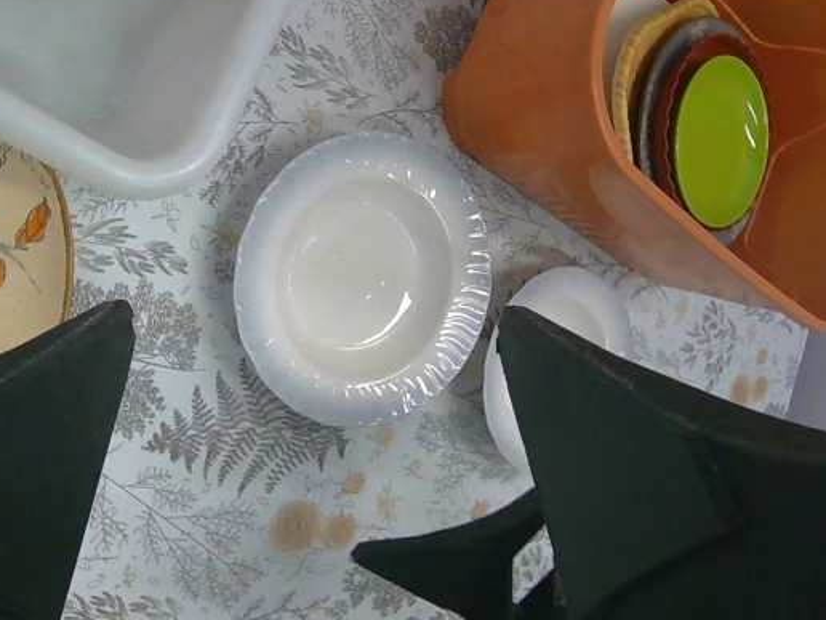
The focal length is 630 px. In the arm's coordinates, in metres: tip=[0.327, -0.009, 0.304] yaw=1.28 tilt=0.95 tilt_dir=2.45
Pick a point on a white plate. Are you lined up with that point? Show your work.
White plate: pixel (362, 282)
Where the gripper would land if lowered straight down: (105, 257)
Error right in the image ≈ 0.184 m
Error up in the image ≈ -0.022 m
Image right, in the arm's axes = (cos(yaw), sin(yaw)) = (cos(1.28), sin(1.28)) = (0.287, 0.958)
Image up, in the arm's axes = (-sin(yaw), cos(yaw)) = (-0.958, 0.287)
Move = error right × image right + error up × image up = 0.184 × (0.287, 0.958) + (-0.022) × (-0.958, 0.287) = (0.074, 0.170) m
Target = tip + move = (0.327, -0.009) + (0.074, 0.170) = (0.401, 0.161) m
Distance to move = √(0.074² + 0.170²) = 0.185 m
Lined up (within 0.02 m)? 0.185 ≥ 0.02, so no
